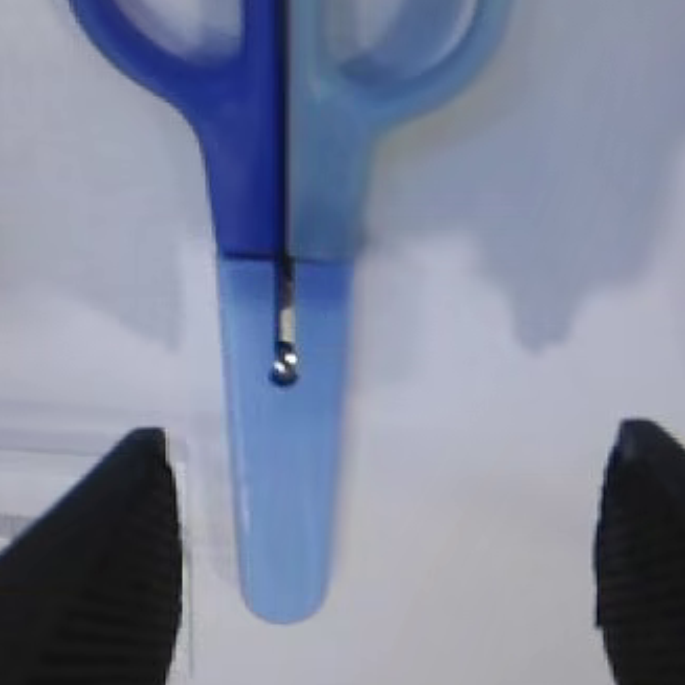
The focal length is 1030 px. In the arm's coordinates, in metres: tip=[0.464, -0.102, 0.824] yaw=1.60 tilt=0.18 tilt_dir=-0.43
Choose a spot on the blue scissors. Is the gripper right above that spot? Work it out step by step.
Blue scissors: at (288, 128)
Spot straight below the gripper: (395, 294)
Gap right in the picture ≈ -0.013 m
Gap up in the picture ≈ 0.027 m
Picture right, in the arm's axes = (cos(yaw), sin(yaw)) = (cos(1.60), sin(1.60)) = (-0.029, 1.000)
Picture up, in the arm's axes = (-sin(yaw), cos(yaw)) = (-1.000, -0.029)
Move = gap right * picture right + gap up * picture up = -0.013 * (-0.029, 1.000) + 0.027 * (-1.000, -0.029) = (-0.027, -0.014) m
New position = tip + move = (0.464, -0.102) + (-0.027, -0.014) = (0.437, -0.116) m
Length of the move = sqrt((-0.027)^2 + (-0.014)^2) = 0.030 m
Lined up (within 0.02 m)? 0.030 >= 0.02, so no
